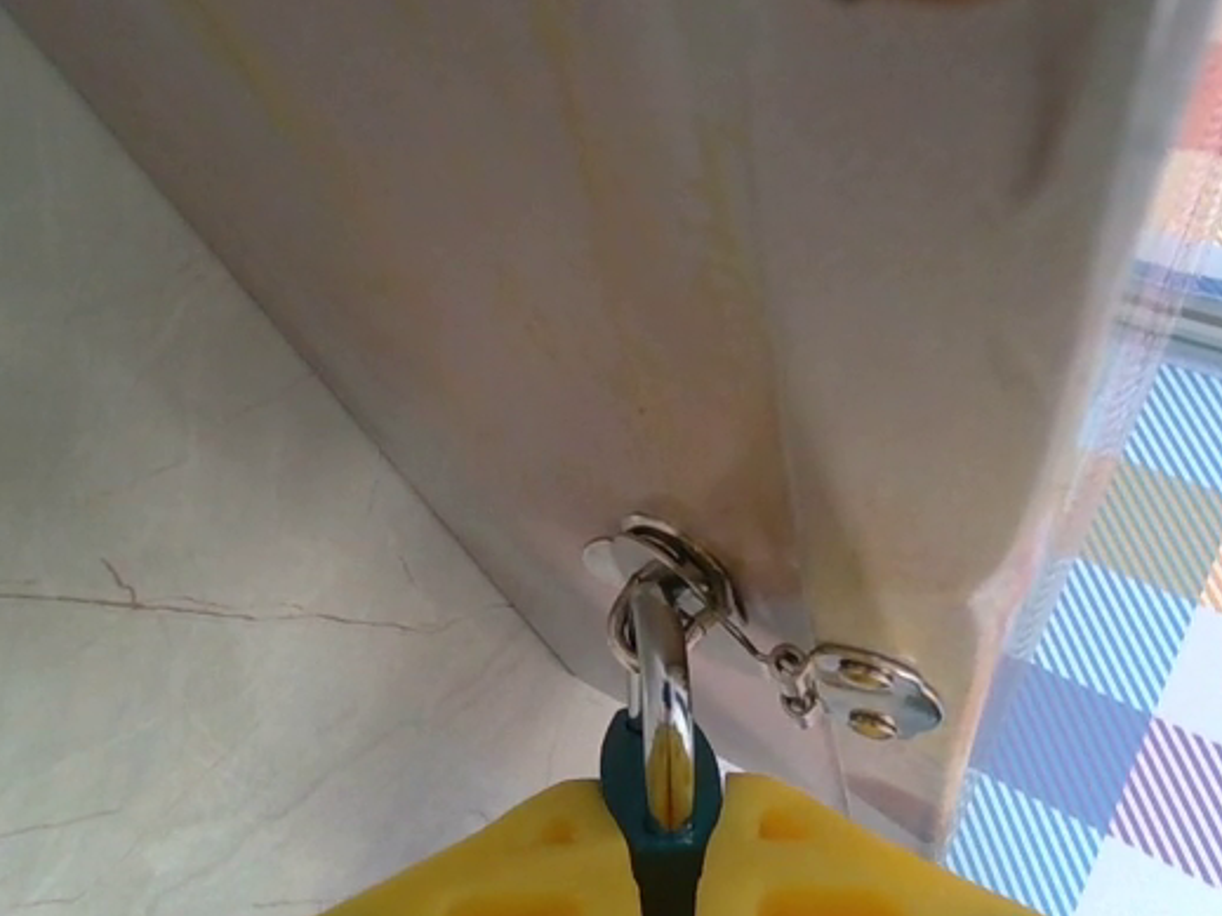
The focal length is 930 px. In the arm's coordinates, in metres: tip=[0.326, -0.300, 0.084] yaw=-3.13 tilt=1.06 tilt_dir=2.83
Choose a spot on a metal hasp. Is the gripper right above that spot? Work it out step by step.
Metal hasp: pixel (879, 695)
Where the gripper would land: (237, 599)
Offset right in the picture ≈ 0.022 m
Offset up in the picture ≈ 0.008 m (measured parallel to the ground, though from here the point appears below the landing spot)
Picture right, in the arm's axes = (cos(yaw), sin(yaw)) = (cos(-3.13), sin(-3.13)) = (-1.000, -0.012)
Picture up, in the arm's axes = (-sin(yaw), cos(yaw)) = (0.012, -1.000)
Move = offset right * picture right + offset up * picture up = 0.022 * (-1.000, -0.012) + 0.008 * (0.012, -1.000) = (-0.022, -0.008) m
Target = tip + move = (0.326, -0.300) + (-0.022, -0.008) = (0.304, -0.308) m
Distance to move = sqrt((-0.022)^2 + (-0.008)^2) = 0.023 m
Lined up (within 0.02 m)? 0.023 >= 0.02, so no
